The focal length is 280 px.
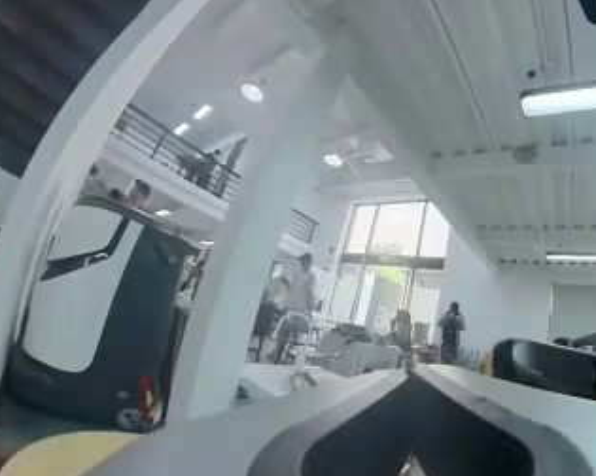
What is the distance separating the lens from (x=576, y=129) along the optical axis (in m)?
1.36

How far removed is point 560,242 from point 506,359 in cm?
436.1

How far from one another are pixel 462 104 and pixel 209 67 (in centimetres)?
546.6

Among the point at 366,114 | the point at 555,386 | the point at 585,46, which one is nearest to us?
the point at 555,386

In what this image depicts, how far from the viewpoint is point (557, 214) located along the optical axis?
7.934 ft

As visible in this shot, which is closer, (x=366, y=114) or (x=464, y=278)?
(x=366, y=114)

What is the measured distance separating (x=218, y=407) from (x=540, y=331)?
16.499ft

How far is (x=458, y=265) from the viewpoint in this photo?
506.2 cm

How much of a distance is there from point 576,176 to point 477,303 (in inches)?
134.62

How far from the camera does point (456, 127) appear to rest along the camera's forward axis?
198.3cm

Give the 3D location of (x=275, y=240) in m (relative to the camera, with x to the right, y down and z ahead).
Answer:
(-0.103, 0.013, 1.353)

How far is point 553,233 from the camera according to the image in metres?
2.81

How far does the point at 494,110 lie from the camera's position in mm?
1638

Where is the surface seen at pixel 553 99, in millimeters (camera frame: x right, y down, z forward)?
(1313, -791, 1025)

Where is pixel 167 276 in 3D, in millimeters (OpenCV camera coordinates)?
(-645, 186, 1469)

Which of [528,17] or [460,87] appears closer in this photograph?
[528,17]

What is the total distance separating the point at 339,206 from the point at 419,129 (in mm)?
4870

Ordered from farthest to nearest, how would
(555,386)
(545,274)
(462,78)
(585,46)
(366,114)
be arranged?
1. (545,274)
2. (366,114)
3. (462,78)
4. (585,46)
5. (555,386)

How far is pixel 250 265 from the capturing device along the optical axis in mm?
1280

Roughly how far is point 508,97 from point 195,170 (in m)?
6.92

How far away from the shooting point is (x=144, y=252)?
1.40 metres

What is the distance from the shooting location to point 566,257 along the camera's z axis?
272.6 cm

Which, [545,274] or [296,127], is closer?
[296,127]
